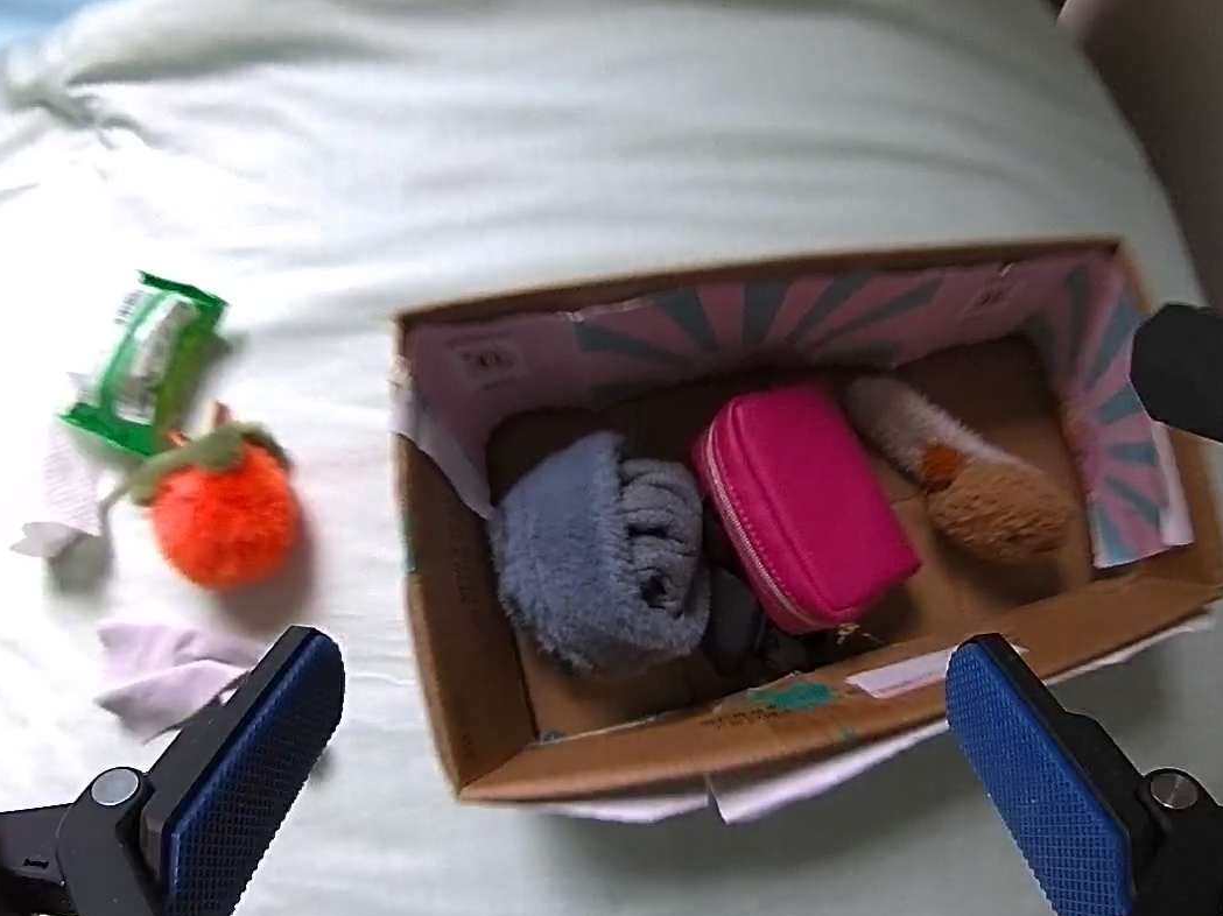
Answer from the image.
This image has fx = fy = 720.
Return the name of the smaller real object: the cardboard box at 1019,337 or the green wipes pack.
the green wipes pack
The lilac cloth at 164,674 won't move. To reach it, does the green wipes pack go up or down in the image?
down
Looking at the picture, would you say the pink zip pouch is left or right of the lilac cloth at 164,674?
right
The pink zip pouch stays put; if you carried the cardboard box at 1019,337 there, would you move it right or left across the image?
left
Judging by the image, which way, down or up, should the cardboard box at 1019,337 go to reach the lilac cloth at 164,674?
down
